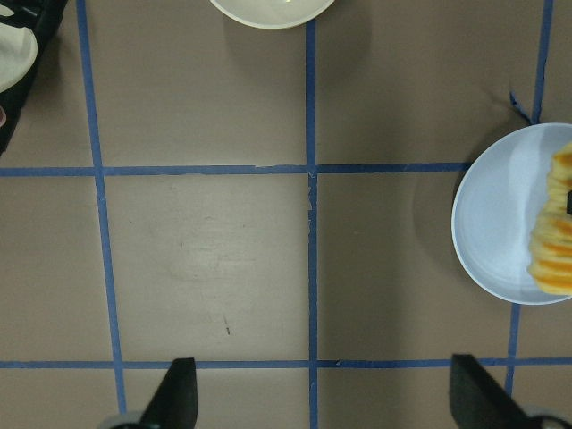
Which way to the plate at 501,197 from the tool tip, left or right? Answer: right
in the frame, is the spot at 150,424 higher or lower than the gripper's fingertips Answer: lower
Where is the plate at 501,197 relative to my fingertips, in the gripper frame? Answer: right: 0.223 meters; up: 0.044 meters; forward: 0.311 meters
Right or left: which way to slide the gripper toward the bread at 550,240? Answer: right
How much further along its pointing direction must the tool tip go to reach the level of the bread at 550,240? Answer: 0.264 meters
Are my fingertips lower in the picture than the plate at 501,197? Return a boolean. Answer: true
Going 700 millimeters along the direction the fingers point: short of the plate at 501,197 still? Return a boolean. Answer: false
